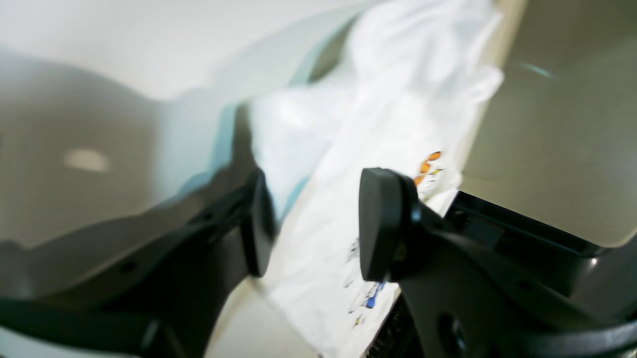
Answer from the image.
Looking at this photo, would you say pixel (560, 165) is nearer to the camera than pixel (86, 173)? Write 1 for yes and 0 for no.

0

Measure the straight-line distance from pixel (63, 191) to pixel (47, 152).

1.2 cm

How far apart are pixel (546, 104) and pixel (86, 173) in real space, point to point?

78.0 cm

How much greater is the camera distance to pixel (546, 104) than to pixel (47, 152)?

52.3 cm

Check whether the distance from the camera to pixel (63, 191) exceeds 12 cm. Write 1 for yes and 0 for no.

0

